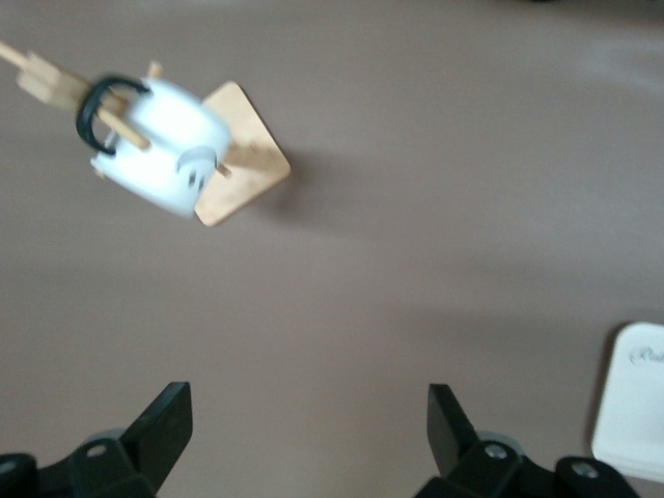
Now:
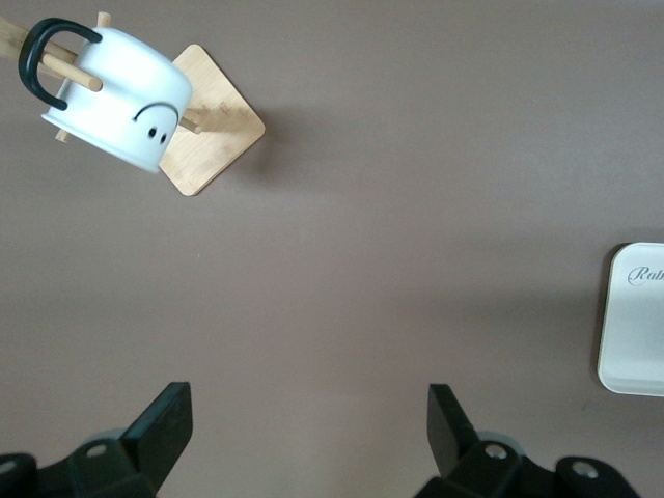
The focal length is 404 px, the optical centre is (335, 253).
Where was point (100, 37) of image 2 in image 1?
[152, 93]
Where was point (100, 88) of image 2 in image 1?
[148, 145]
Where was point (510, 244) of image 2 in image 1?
[517, 309]
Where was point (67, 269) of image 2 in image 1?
[81, 280]
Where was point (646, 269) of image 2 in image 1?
[649, 350]
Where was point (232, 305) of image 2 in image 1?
[237, 335]
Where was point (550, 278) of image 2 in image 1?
[553, 347]
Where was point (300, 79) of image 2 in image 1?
[330, 126]
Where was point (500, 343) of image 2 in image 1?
[497, 405]
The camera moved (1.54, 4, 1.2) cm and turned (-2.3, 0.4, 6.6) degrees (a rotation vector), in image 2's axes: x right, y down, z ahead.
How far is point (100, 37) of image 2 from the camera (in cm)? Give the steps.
In image 1: (152, 93)
Lens distortion: small
Without the rotation = (152, 93) rotated by (2.3, -0.4, -6.6) degrees = (127, 96)
Shift in y = 96 − 37 = 59 px
Pixels from centre = 96 − 253 = -157 px
Depth = (focal length × move down − pixels from centre × move ahead) ÷ shift = (404 × 4 − (-157) × 1.2) ÷ 59 = (1616 − (-188.4)) ÷ 59 = 1804.4 ÷ 59 = 30.6 cm
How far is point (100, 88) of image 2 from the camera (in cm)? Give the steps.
In image 1: (148, 145)
Lens distortion: small
Without the rotation = (148, 145) rotated by (2.3, -0.4, -6.6) degrees = (130, 150)
Shift in y = 150 − 88 = 62 px
Pixels from centre = 150 − 253 = -103 px
Depth = (focal length × move down − pixels from centre × move ahead) ÷ shift = (404 × 4 − (-103) × 1.2) ÷ 62 = (1616 − (-123.6)) ÷ 62 = 1739.6 ÷ 62 = 28.1 cm
